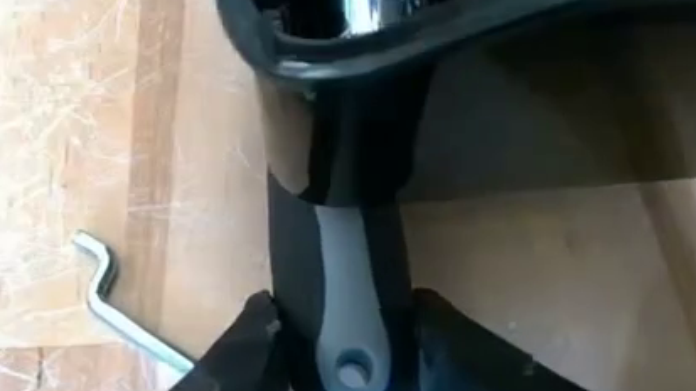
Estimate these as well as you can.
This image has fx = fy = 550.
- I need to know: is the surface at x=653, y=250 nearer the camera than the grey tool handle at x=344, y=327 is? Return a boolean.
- false
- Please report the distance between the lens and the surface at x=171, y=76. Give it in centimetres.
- approx. 12.8 cm
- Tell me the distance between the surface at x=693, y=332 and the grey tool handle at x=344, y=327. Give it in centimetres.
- approx. 7.3 cm
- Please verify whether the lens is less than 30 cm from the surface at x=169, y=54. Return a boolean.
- true
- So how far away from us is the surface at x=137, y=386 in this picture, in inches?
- approx. 3.7 in
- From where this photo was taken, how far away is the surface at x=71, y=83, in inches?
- approx. 4.9 in
